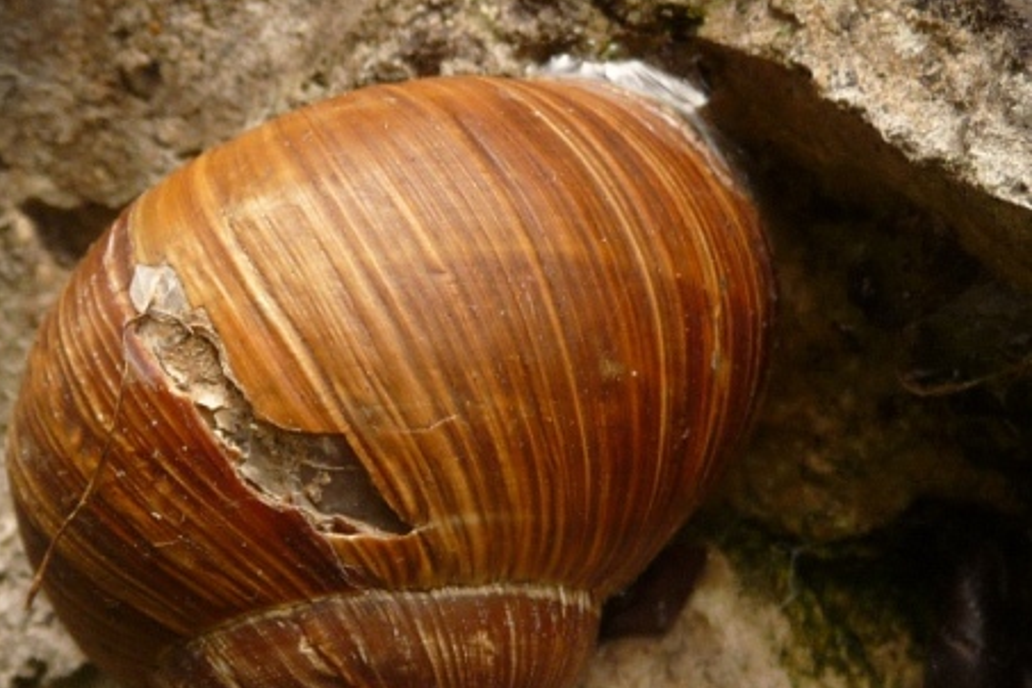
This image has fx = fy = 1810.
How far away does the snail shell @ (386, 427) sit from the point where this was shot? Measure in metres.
0.089m from the camera.

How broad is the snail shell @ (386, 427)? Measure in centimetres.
Looks like 4.0cm.

